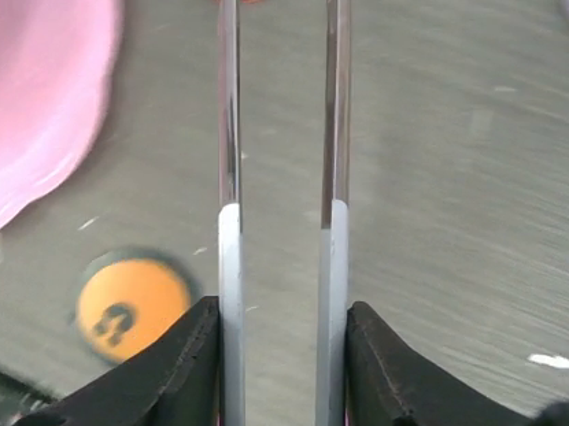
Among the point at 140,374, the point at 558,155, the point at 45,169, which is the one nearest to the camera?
the point at 140,374

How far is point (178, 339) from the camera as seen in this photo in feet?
0.368

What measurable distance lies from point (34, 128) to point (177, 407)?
0.352 metres

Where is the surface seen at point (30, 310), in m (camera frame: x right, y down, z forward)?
(-0.172, 0.066, 0.400)

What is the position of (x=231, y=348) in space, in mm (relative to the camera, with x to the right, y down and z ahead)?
(-11, 29, 127)

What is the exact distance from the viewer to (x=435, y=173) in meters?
0.362

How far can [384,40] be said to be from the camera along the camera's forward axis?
1.211 ft

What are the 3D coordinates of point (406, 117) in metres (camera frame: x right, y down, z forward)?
(0.075, -0.058, 0.366)

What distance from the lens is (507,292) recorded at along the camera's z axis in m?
0.354

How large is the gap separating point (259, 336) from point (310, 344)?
33 millimetres

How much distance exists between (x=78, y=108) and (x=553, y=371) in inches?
13.21

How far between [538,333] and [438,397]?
30.2cm

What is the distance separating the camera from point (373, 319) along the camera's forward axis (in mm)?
123

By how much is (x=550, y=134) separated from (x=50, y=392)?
0.362 metres

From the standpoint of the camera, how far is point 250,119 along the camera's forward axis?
38.1 cm

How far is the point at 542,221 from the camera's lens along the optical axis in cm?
35.2

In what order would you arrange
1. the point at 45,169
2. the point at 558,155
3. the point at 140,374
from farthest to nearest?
the point at 45,169 > the point at 558,155 > the point at 140,374

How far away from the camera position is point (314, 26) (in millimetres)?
376

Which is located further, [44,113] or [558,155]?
[44,113]

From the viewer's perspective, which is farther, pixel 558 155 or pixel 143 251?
pixel 143 251

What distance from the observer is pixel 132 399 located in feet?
0.270

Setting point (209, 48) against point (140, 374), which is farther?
point (209, 48)

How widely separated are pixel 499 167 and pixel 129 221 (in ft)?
0.775
